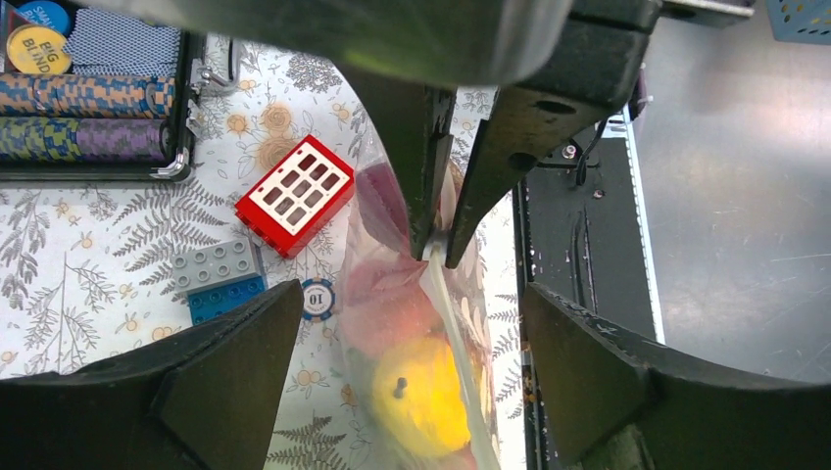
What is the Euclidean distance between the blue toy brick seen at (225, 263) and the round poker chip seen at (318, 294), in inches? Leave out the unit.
3.3

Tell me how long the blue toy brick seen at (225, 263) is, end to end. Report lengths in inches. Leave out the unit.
2.7

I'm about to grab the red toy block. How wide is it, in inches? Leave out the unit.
2.6

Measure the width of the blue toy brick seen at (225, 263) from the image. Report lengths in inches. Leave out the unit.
1.3

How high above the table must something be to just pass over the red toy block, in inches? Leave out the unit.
1.3

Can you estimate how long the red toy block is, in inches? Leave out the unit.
3.9

